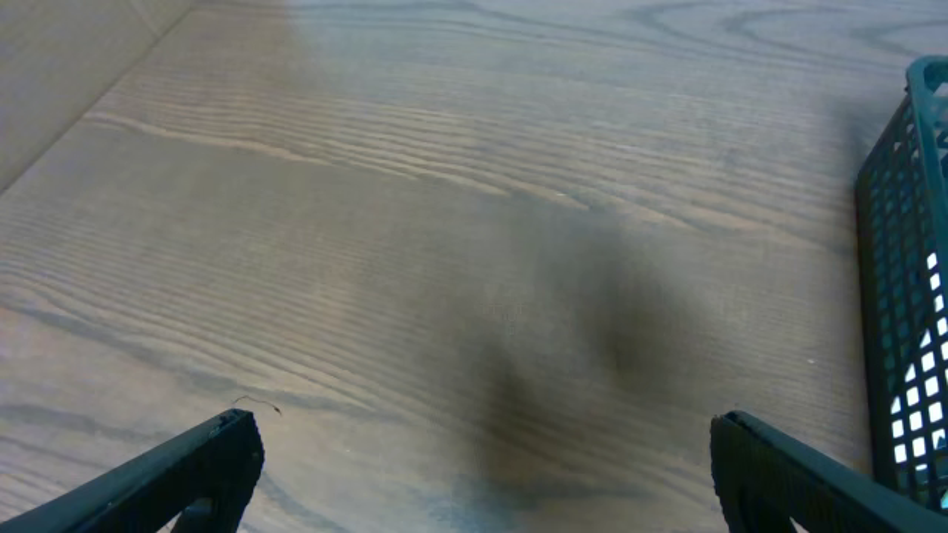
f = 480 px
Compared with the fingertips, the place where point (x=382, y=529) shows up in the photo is lower.
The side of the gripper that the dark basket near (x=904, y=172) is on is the right.
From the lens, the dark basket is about 281 mm away.
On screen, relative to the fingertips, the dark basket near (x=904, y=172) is higher.
